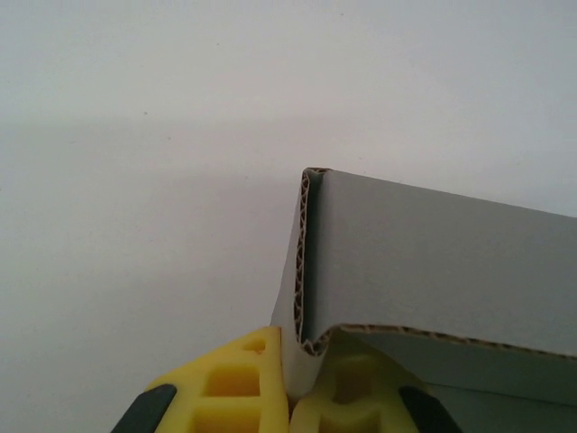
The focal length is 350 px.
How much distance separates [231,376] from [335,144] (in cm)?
16.7

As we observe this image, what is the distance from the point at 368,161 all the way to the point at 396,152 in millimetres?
23

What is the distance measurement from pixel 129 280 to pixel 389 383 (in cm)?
12.3

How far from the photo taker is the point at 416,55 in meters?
0.29

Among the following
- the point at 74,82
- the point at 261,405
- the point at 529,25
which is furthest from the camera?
the point at 529,25

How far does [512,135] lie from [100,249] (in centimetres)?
27.5

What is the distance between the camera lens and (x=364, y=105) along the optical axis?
24.5 centimetres

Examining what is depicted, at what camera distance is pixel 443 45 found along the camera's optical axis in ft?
0.99

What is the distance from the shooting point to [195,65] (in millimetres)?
239

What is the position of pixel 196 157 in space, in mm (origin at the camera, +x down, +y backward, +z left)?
(-33, -197, 49)

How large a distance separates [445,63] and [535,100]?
77 mm

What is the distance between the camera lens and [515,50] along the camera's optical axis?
0.32 metres

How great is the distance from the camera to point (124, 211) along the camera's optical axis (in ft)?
0.57

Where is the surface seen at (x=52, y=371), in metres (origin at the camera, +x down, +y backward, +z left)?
(0.059, -0.133, 0.088)

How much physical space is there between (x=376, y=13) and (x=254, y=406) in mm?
341

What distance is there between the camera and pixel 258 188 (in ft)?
0.63

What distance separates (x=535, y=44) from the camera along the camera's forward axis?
33.1 cm

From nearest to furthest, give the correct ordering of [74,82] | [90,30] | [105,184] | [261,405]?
[261,405]
[105,184]
[74,82]
[90,30]

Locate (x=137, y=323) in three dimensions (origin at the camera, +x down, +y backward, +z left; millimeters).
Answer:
(44, -147, 62)

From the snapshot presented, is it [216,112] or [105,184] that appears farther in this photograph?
[216,112]

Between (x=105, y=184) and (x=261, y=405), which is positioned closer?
(x=261, y=405)

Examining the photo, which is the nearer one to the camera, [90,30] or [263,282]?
[263,282]

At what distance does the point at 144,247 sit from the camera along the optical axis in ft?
0.54
